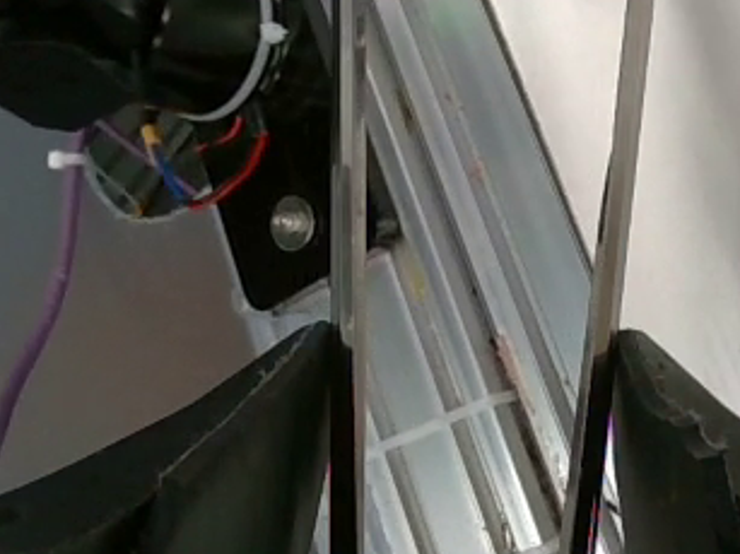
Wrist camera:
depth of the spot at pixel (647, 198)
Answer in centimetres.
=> 27.0 centimetres
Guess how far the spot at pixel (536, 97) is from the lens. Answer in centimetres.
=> 29.3 centimetres
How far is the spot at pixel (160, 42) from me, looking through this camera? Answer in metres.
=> 0.307 metres
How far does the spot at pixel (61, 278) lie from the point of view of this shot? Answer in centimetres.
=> 44.5 centimetres
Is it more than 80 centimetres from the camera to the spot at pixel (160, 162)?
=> nope
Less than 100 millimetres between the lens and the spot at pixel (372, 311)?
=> nope
